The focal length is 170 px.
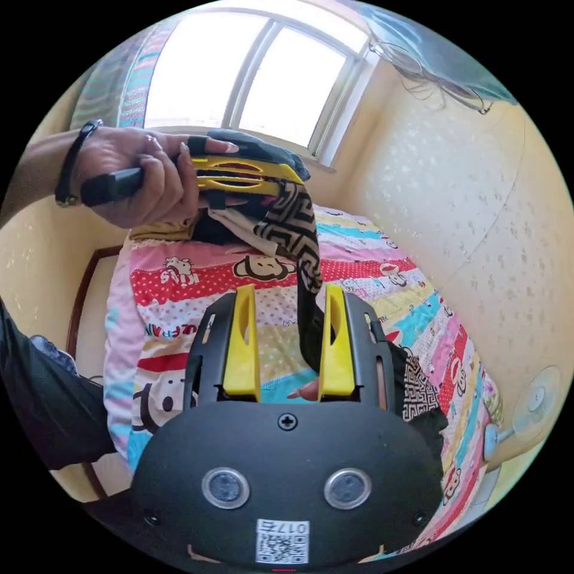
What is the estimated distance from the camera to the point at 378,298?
0.57 metres

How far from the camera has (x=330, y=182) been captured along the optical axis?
50.11 inches

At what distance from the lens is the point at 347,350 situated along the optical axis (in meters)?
0.07

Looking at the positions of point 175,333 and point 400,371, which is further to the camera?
point 400,371

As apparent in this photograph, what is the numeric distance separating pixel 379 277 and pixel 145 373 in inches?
32.62

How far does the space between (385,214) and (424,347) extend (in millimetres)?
1077

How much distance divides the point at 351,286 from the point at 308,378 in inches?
14.01

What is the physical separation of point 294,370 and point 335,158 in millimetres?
1538

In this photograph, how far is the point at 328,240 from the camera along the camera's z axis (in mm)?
734

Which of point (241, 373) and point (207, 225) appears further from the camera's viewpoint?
point (207, 225)

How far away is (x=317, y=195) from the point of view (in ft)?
4.34

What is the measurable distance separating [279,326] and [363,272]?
19.11 inches

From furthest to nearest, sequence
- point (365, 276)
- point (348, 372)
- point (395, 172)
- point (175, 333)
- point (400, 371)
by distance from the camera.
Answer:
1. point (395, 172)
2. point (365, 276)
3. point (400, 371)
4. point (175, 333)
5. point (348, 372)

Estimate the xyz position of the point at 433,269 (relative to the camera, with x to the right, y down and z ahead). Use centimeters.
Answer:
(101.3, -15.7, 90.1)

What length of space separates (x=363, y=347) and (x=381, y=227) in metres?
1.44

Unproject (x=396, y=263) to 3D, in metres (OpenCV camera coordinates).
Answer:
(0.646, -0.169, 0.864)

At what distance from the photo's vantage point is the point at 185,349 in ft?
0.80

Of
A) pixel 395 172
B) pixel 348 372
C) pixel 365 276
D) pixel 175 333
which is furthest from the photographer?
pixel 395 172

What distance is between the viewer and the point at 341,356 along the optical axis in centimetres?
7.0

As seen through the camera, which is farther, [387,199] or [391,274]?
[387,199]

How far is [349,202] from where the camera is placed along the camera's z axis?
1378mm

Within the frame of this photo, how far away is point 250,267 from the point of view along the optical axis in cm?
44.3

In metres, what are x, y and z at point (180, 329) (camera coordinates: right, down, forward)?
(-0.191, 0.065, 0.262)
